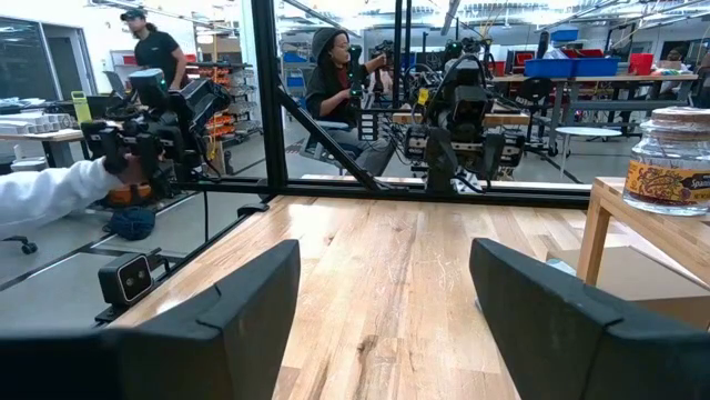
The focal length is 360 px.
- Check: the jar lies to the left of the end effector?
= Nope.
- What's the camera depth reading for the jar in metres? Digits only.
= 0.216
